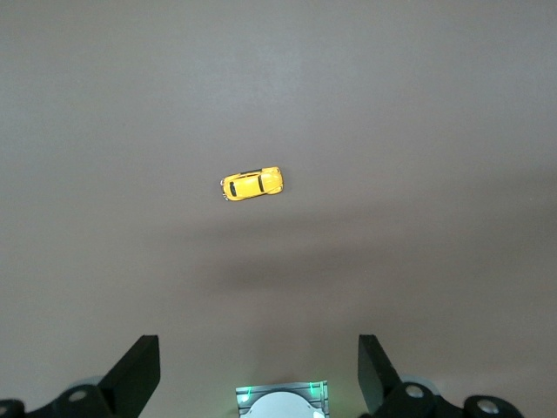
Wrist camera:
1. i need the depth for pixel (459, 220)
Use meters.
0.639 m.
2. What is the depth value of pixel (523, 354)? Use meters.
0.710 m.
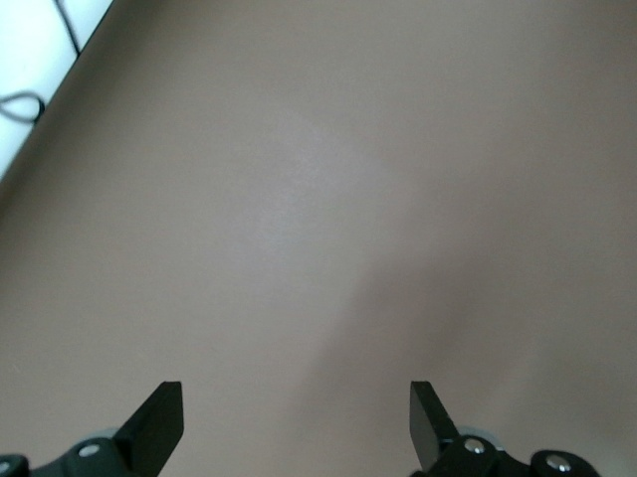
3. i need the depth for pixel (50, 373)
Use meters.
0.504 m.
4. What is the depth value of pixel (503, 272)? Use meters.
0.488 m.
